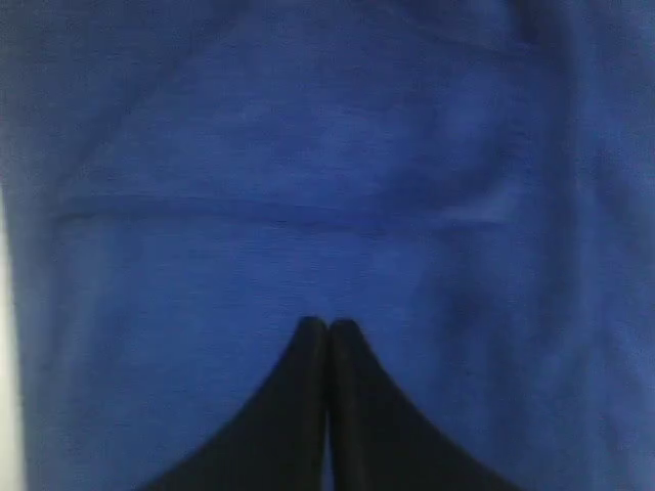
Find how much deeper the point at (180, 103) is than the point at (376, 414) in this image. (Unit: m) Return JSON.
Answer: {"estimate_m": 0.11}
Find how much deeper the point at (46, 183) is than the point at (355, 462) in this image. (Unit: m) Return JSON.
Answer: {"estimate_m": 0.13}
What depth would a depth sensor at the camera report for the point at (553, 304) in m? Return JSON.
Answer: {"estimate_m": 0.21}
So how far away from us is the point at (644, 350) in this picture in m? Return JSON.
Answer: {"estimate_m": 0.22}
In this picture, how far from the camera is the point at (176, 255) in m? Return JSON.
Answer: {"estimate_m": 0.20}
